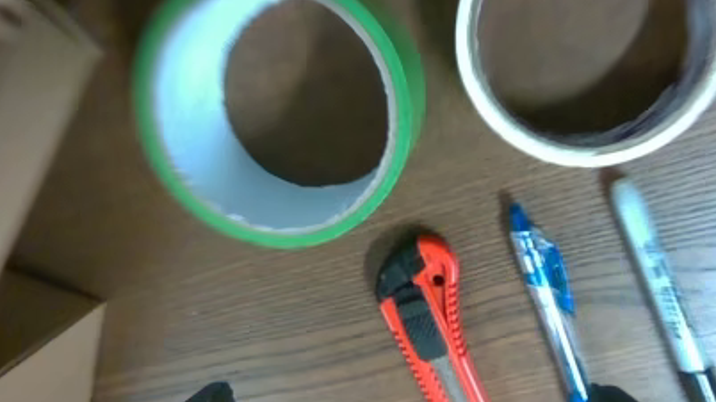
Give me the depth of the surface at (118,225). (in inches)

It's 10.6 inches away.

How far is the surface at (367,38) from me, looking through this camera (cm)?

About 16.9 centimetres.

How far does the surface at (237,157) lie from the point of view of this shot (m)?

Somewhere near 0.235 metres.

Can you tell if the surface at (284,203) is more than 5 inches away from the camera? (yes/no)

Yes.

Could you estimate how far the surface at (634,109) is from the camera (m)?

I'd estimate 0.206 metres.

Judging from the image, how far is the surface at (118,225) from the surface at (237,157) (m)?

They're about 0.074 metres apart.

